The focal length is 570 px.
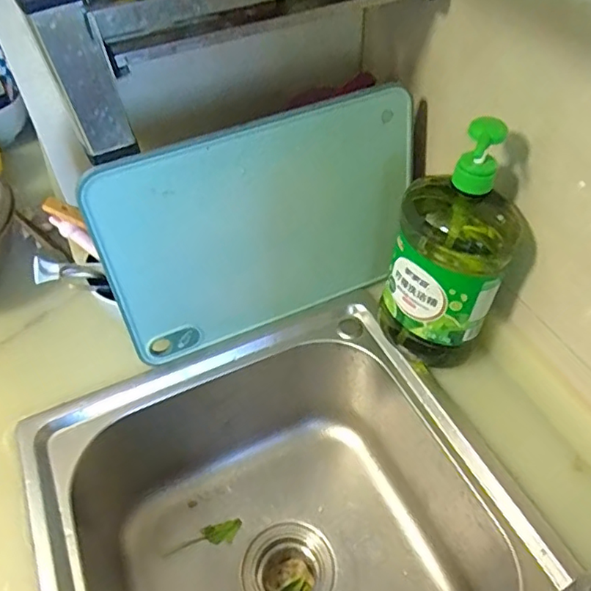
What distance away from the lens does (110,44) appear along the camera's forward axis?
441 millimetres

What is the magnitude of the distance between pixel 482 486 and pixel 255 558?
305mm

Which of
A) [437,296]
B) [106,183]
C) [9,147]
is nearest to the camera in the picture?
[106,183]

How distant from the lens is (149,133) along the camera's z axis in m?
0.638

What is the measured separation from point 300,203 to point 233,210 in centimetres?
7.7

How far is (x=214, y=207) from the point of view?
0.595 m

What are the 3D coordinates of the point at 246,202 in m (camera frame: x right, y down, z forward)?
(-0.052, -0.099, 0.608)

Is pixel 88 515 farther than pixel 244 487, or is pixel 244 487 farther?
pixel 244 487

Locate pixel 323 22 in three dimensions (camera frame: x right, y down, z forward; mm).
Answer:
(31, -304, 637)

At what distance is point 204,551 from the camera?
0.705 meters

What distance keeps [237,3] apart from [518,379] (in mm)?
463

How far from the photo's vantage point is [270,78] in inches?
26.68

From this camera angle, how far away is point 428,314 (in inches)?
23.00

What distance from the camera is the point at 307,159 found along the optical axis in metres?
0.600

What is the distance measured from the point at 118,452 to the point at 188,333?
16.0 cm

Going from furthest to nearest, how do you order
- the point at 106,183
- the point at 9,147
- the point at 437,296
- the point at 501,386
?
the point at 9,147, the point at 501,386, the point at 437,296, the point at 106,183

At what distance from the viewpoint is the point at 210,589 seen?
2.204ft

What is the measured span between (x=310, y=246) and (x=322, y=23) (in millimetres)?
249

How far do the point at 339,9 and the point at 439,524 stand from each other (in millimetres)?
580

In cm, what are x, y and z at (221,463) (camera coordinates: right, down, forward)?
(-9.8, 22.0, 75.2)

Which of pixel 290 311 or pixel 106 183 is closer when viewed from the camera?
pixel 106 183

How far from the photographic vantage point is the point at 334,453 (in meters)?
0.765

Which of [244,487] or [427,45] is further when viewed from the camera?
[244,487]
